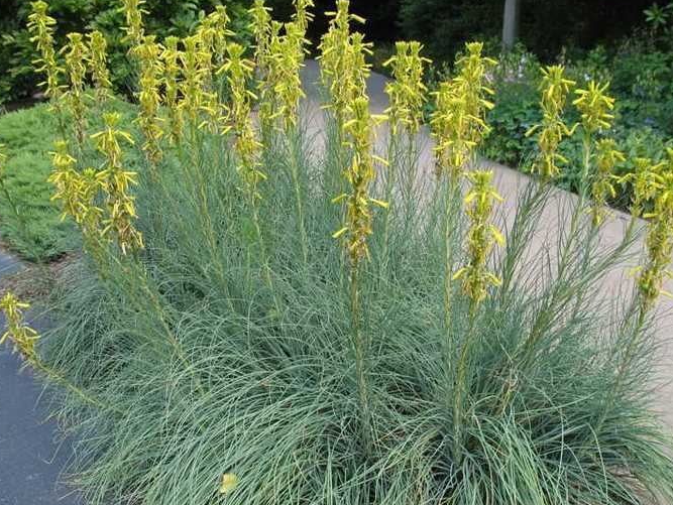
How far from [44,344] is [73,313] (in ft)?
0.72

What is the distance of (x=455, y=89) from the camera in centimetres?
278

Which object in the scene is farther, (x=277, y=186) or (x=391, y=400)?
(x=277, y=186)

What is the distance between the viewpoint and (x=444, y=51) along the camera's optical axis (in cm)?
1244

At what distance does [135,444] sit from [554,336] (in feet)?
5.27

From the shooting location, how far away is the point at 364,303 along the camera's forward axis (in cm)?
257

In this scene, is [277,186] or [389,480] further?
[277,186]

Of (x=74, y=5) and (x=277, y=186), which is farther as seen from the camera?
(x=74, y=5)

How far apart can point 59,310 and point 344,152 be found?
1.79m

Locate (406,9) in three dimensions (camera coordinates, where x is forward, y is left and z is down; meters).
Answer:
(13.24, -1.29, -4.52)

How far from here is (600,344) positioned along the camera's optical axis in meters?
2.96

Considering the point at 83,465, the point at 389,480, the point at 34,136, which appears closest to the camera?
the point at 389,480

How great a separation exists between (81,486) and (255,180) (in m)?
1.35

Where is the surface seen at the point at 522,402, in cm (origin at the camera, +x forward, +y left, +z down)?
(257, -67, 54)

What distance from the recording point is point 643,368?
2.73 m

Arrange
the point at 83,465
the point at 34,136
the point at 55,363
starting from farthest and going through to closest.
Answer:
the point at 34,136 → the point at 55,363 → the point at 83,465

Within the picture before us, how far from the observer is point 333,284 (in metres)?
2.99

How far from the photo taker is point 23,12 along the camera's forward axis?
7.72 meters

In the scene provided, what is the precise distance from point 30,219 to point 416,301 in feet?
10.3

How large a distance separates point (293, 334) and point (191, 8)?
20.2 feet

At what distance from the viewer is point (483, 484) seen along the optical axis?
2.43 metres

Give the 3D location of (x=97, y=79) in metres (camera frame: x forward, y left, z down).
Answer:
(3.53, 1.17, -0.85)

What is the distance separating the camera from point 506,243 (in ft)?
8.12
